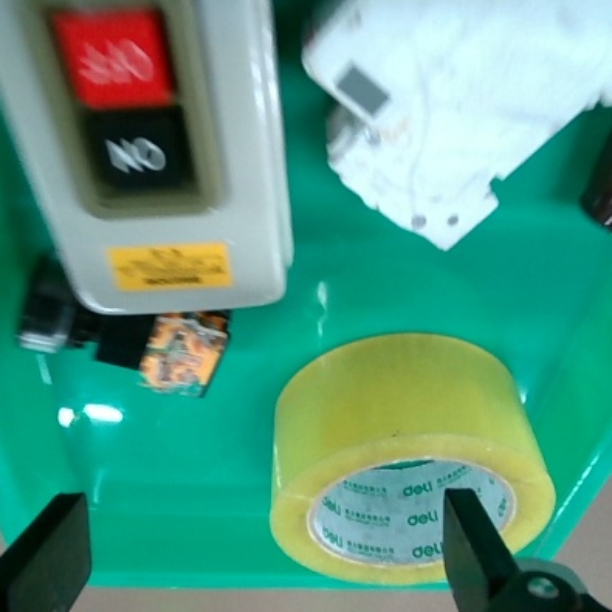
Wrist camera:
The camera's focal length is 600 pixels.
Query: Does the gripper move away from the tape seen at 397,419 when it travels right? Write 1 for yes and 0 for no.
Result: 0
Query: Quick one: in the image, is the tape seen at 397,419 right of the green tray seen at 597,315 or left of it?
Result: left
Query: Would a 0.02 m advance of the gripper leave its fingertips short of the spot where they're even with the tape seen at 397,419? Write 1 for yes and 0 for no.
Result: 1
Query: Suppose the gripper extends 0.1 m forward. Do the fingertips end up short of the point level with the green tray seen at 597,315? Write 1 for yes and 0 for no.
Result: 0
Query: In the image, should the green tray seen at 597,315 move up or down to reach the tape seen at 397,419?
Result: down
